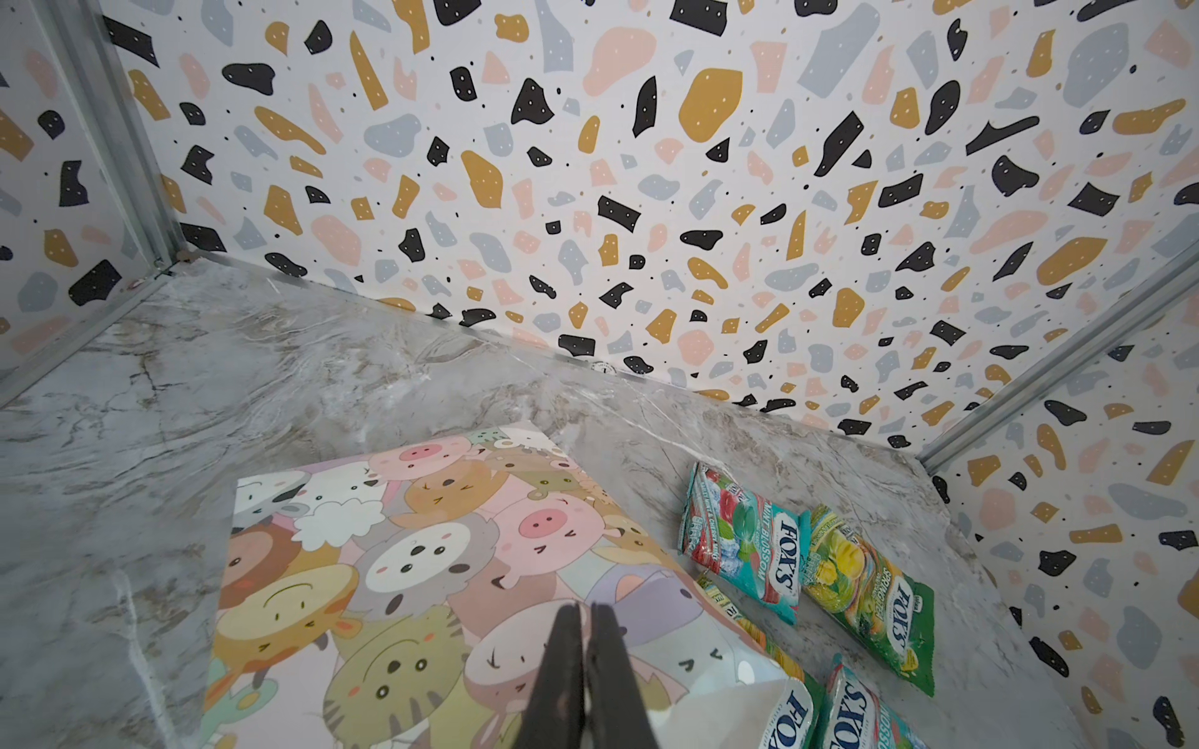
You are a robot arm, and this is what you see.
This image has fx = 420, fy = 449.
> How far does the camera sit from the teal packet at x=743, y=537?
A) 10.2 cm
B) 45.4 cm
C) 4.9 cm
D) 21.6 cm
B)
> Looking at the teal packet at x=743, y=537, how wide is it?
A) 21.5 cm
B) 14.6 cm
B)
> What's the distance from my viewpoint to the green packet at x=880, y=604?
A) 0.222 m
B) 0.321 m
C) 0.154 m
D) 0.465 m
D)
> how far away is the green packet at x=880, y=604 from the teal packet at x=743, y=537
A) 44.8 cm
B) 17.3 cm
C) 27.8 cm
B)
